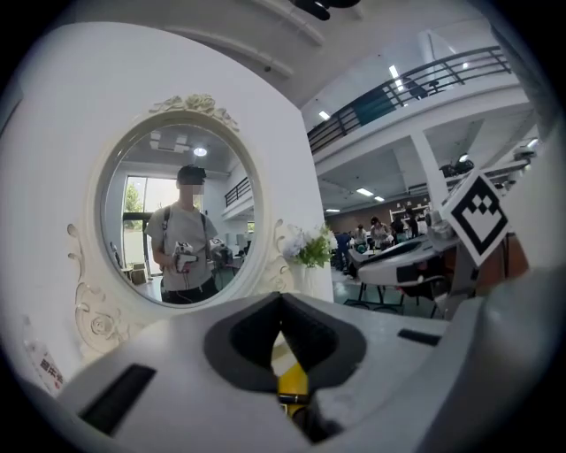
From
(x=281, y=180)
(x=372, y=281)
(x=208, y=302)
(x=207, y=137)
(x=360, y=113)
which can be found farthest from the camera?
(x=360, y=113)

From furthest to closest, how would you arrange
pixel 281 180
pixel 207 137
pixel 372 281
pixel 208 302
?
pixel 281 180, pixel 207 137, pixel 208 302, pixel 372 281

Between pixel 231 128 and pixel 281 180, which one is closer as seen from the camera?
pixel 231 128

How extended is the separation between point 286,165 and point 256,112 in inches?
11.31

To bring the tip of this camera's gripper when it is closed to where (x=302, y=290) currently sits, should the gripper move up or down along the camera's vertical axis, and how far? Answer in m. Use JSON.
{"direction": "down", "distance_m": 0.211}

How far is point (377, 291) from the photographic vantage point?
1.849m

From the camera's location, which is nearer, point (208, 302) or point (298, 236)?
point (208, 302)

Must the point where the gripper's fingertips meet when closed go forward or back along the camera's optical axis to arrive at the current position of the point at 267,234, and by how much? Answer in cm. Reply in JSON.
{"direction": "forward", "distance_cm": 32.2}

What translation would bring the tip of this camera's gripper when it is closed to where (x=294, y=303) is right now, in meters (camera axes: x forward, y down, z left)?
(-0.021, 0.003, -0.002)

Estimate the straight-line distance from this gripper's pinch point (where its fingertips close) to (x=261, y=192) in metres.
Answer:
0.385

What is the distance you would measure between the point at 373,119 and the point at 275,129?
2.737 m

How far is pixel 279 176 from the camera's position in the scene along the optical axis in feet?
1.756

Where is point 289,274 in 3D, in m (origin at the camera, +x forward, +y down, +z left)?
(0.475, 0.179, -0.032)

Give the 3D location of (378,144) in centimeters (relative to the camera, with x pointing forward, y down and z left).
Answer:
(181.8, -143.2, -169.6)

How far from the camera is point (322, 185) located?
11.934 ft

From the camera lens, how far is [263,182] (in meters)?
0.453

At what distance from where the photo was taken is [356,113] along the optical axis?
6.852 feet

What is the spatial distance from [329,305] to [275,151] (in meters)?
0.605

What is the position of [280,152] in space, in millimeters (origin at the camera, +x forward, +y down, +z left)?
(571, -341, 1)

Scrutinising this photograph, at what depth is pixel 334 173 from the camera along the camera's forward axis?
302.0 centimetres

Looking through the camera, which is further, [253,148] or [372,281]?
[253,148]

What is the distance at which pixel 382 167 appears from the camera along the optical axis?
280.6cm

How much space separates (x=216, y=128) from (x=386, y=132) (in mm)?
2711

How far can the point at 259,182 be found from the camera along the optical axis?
448mm

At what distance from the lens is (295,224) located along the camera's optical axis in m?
0.563

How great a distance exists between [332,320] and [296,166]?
69.0 cm

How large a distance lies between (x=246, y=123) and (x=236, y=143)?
0.115 m
